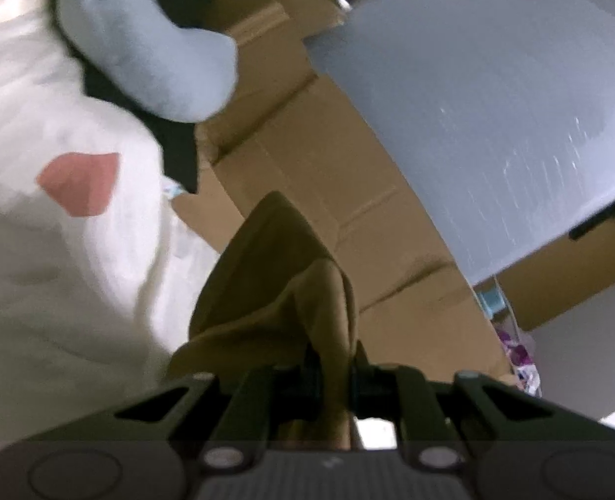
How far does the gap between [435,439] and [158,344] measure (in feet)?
0.869

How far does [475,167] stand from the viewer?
18.19 inches

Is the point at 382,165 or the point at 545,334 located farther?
the point at 545,334

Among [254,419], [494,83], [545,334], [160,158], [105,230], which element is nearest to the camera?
[254,419]

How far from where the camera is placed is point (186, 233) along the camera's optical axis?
367 mm

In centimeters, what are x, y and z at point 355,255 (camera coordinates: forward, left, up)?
(51.8, -6.8, -0.8)

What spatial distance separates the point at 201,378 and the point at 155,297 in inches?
9.71

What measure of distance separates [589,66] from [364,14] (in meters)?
0.338

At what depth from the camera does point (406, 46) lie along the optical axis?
426mm

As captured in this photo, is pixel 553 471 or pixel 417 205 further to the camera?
pixel 417 205

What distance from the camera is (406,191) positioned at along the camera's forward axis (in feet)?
1.532

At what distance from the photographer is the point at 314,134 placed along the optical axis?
0.462 metres

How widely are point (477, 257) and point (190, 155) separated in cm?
41.8

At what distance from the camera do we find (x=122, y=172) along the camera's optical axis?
0.285m

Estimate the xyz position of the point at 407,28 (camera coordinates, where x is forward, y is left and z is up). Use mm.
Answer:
(413, -127, 300)

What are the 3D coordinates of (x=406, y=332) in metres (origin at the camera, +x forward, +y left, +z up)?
(0.545, -0.154, -0.128)

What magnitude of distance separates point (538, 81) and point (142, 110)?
1.644 ft

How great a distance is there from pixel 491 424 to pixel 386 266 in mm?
458

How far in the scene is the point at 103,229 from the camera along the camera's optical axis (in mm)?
272

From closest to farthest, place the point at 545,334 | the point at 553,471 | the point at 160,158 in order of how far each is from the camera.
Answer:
the point at 553,471
the point at 160,158
the point at 545,334

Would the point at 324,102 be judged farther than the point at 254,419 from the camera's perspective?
Yes

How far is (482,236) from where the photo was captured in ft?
1.593

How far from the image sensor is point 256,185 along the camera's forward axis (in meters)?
0.506
